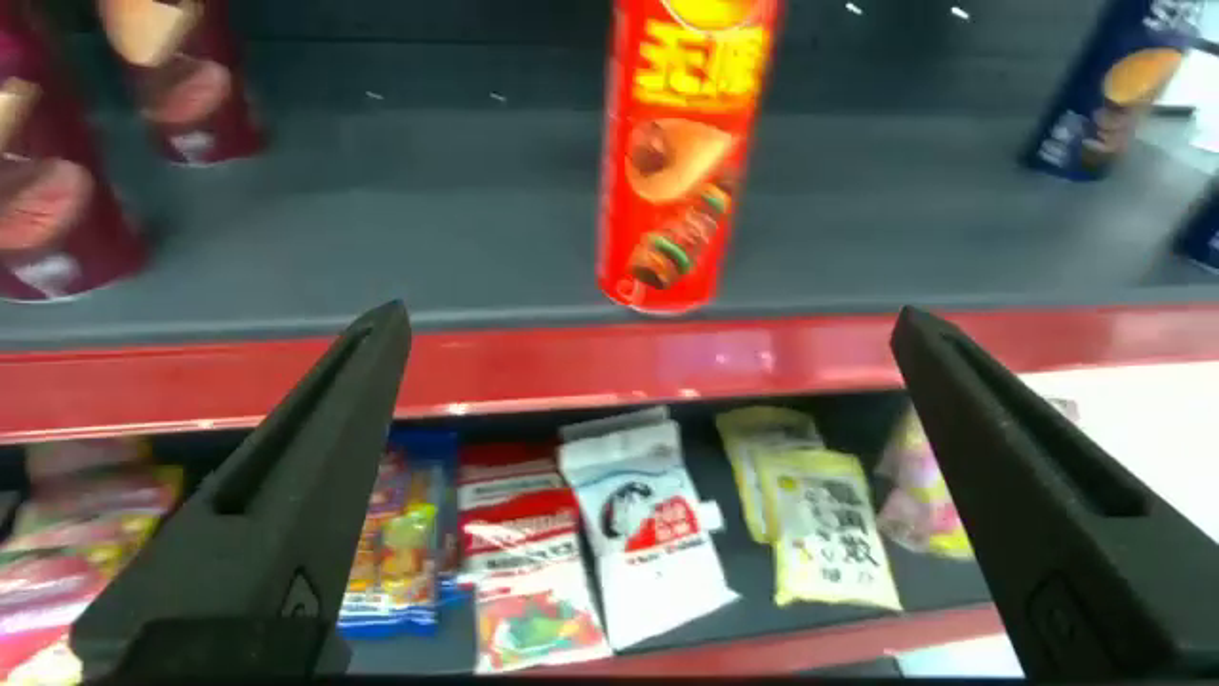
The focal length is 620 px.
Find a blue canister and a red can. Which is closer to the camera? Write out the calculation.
Blue canister: pixel (1124, 69), depth ~ 44.2 cm
Red can: pixel (692, 44), depth ~ 23.3 cm
Depths: 23.3 < 44.2
Closer to the camera: red can
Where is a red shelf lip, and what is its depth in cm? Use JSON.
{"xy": [79, 393], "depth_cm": 27.9}
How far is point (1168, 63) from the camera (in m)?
0.435
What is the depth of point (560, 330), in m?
0.298
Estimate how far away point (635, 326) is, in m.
0.306
